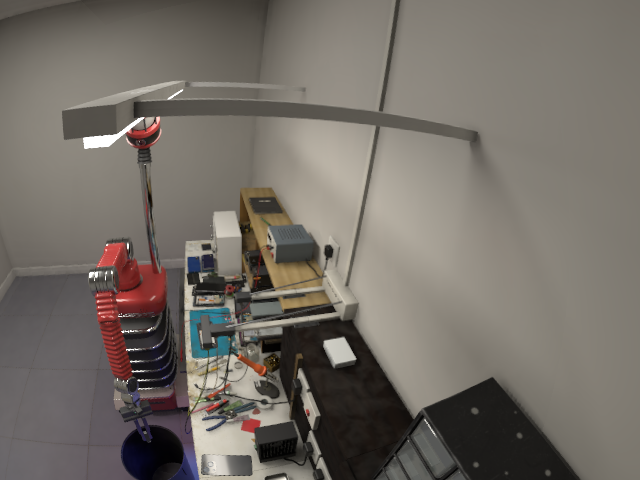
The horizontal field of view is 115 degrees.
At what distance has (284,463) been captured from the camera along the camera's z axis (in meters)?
0.840

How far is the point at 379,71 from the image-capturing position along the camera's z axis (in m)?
0.764

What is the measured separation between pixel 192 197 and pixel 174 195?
0.544 feet

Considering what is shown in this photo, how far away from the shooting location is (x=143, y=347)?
1343 millimetres

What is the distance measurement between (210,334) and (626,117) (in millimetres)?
993

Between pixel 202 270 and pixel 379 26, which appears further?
pixel 202 270

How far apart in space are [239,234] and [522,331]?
56.21 inches

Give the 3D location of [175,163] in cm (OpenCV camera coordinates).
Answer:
(-122.8, -65.0, 246.1)

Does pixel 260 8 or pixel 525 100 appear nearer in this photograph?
pixel 525 100

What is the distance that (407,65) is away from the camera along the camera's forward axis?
651 millimetres

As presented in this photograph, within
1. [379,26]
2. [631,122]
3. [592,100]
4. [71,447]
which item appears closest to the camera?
[631,122]

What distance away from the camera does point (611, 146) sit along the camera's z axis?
0.269 m

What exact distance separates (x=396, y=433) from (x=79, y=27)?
10.191ft

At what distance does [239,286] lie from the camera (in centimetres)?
157.9

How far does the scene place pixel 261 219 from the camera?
153.6cm

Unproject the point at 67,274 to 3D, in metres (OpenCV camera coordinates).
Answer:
(-2.543, 0.347, 2.487)

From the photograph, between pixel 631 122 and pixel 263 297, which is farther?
pixel 263 297

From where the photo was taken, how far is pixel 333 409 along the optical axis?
27.25 inches

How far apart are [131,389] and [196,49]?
2.351m

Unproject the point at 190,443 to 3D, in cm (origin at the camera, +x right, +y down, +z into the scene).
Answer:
(-74.0, 116.3, 145.6)

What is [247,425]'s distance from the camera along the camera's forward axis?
0.946 meters

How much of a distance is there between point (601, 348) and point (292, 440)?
0.826 m

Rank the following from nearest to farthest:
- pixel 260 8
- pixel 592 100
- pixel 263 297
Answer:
pixel 592 100 < pixel 263 297 < pixel 260 8
